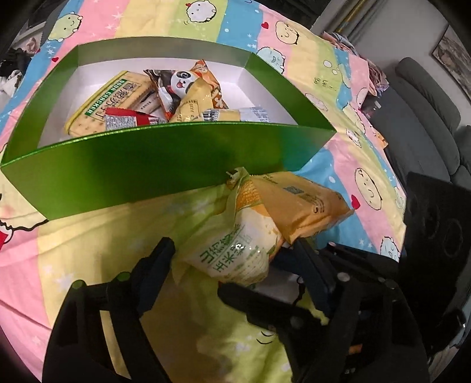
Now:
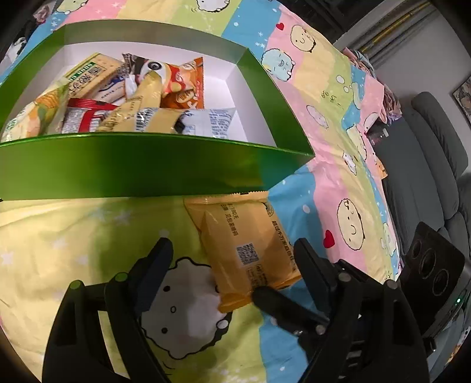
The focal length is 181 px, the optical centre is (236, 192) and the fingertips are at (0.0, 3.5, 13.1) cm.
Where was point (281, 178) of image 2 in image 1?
[310, 157]
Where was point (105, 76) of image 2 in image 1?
[143, 91]
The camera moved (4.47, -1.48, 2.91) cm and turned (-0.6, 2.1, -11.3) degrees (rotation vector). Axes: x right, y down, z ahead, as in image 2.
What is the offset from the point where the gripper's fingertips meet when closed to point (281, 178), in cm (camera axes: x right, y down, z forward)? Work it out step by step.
In image 1: (310, 157)
Lens distortion: too large to triangulate
Depth ~ 16.0 cm
Right of the camera = (x - centre x) * depth / focal length = (281 - 236) * 16.0 / 181 = 4.0 cm
Down from the camera = (y - centre y) * depth / focal length = (178 - 192) * 16.0 / 181 = -1.2 cm
From the fingertips = (right, down, depth) - fingertips = (4.0, -1.2, 16.0) - (0.0, 3.5, 13.1) = (4.0, -4.7, 2.9) cm
Is that point where the fingertips would close? no
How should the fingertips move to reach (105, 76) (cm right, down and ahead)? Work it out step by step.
In image 1: (143, 91)
Lens distortion: too large to triangulate
Depth ~ 11.1 cm
Right of the camera ~ -12.5 cm
Down from the camera ~ -11.1 cm
From the fingertips = (right, down, depth) - fingertips = (-12.5, -11.1, 11.1) - (0.0, 3.5, 13.1) = (-12.5, -14.6, -2.0) cm
Is that point where the fingertips would close? no
